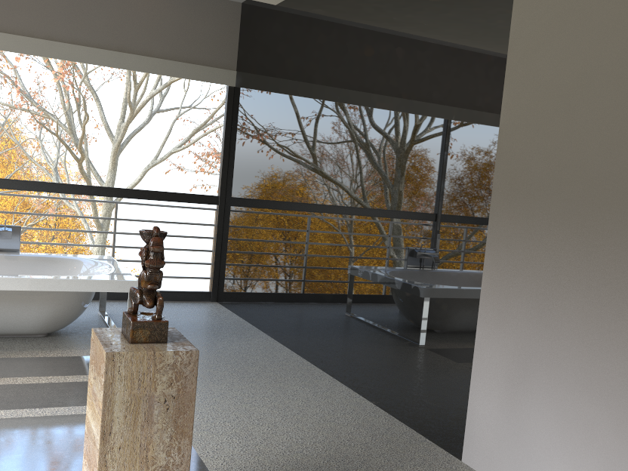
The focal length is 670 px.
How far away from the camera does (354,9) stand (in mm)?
4473

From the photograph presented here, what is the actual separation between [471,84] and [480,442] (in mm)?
1719

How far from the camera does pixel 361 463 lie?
3086mm

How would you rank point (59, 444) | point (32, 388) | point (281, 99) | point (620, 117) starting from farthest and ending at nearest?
1. point (281, 99)
2. point (32, 388)
3. point (59, 444)
4. point (620, 117)

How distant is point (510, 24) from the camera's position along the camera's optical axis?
10.1 ft

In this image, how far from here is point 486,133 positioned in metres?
3.20

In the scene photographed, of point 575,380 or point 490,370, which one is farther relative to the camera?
point 490,370

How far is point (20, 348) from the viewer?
4.45 metres

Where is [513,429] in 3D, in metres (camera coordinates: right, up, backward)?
(0.87, -0.85, -2.93)

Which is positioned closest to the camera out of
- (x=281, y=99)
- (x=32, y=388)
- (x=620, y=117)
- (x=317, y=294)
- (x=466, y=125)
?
(x=620, y=117)

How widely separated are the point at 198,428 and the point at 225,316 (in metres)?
2.83

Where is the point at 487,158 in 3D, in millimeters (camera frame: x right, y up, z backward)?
(820, 363, -3187)

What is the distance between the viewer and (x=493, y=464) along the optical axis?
3034mm

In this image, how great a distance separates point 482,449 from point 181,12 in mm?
4954

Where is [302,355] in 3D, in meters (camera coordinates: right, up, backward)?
(-0.09, -0.89, -4.92)

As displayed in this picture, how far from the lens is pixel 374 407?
392 centimetres

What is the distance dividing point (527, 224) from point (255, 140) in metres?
3.55

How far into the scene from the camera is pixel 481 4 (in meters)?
3.29

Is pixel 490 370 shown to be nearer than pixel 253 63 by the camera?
Yes

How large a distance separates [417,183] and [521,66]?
909mm

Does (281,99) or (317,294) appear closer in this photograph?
(317,294)

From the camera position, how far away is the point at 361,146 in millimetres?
4280

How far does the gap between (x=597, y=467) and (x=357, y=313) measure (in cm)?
190
